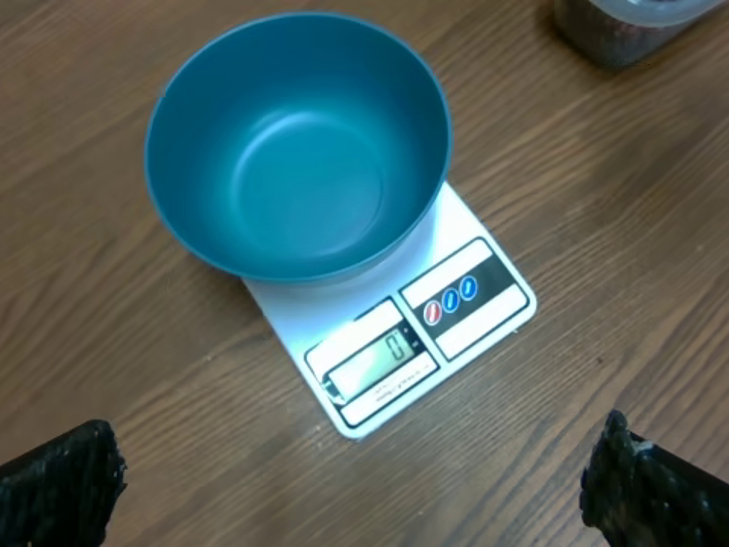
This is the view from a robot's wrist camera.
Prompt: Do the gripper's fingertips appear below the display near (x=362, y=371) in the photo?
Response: Yes.

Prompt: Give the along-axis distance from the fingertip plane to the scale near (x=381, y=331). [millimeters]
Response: 194 millimeters or so.

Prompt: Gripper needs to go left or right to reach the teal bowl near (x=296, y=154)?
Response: Left, as far as I can tell.

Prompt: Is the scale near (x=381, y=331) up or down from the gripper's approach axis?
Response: Move down.

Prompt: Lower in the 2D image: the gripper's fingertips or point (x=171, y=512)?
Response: In the 2D image, point (x=171, y=512) appears lower than the gripper's fingertips.

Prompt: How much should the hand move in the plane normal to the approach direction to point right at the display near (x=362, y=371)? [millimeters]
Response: Shift 1 millimeter right and 117 millimeters down.

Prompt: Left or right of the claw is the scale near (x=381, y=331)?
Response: Right, as far as I can tell.

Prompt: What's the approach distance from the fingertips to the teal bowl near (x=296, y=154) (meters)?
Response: Looks like 0.265 meters.

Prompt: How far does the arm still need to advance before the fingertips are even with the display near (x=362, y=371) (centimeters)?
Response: 17.9 centimeters more.

